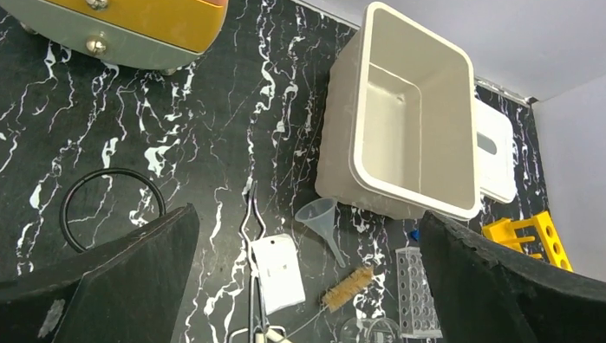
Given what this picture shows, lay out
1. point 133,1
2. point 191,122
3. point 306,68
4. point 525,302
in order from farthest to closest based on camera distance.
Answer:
1. point 306,68
2. point 191,122
3. point 133,1
4. point 525,302

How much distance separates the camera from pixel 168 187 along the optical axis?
1.547 ft

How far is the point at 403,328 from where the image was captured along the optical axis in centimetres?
56.8

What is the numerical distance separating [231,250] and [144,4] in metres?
0.297

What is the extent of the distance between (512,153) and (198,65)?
0.681 meters

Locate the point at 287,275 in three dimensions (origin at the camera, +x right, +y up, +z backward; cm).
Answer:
(-2.0, -13.8, -50.2)

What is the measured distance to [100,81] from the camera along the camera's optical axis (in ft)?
1.542

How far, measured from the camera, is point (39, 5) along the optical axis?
0.378 metres

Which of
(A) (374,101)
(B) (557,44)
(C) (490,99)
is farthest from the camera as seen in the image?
(C) (490,99)

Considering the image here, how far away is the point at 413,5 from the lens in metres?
0.697

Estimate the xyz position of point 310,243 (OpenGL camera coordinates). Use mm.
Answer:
(12, -104, -539)

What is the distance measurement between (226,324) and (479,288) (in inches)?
16.36

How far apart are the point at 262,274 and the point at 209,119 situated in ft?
0.730

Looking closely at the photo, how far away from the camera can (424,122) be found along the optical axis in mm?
652

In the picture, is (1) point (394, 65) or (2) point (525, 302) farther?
(1) point (394, 65)

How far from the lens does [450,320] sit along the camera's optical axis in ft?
0.379

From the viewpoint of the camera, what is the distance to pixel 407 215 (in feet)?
1.814

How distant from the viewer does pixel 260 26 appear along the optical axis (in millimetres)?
612

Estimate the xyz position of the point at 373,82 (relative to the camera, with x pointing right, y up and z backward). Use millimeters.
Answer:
(128, 162, -679)

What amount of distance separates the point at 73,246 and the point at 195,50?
0.834 feet

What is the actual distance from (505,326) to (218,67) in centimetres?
53.4

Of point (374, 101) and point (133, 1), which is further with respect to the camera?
point (374, 101)

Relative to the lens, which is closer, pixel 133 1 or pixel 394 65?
pixel 133 1
